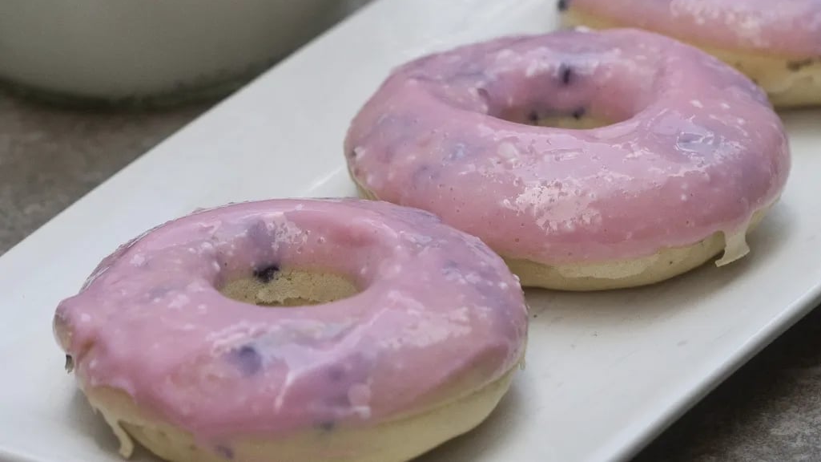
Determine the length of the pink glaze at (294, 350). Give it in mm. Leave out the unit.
75
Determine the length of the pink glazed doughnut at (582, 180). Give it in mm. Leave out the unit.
81
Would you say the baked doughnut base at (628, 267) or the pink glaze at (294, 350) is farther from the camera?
baked doughnut base
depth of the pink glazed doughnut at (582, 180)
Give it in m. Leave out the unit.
0.362
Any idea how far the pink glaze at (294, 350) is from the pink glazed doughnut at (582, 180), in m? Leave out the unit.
0.072
